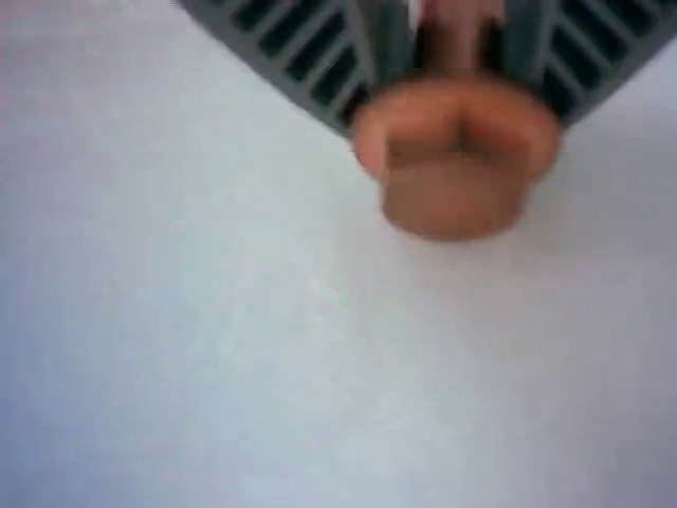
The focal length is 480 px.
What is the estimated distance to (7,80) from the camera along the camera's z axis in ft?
0.432

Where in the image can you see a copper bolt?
[456,168]

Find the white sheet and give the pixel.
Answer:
[212, 372]

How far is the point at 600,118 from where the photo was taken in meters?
0.143

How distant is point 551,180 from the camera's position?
152 mm

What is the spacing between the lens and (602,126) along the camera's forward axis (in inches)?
5.68

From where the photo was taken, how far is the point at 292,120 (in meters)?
0.140
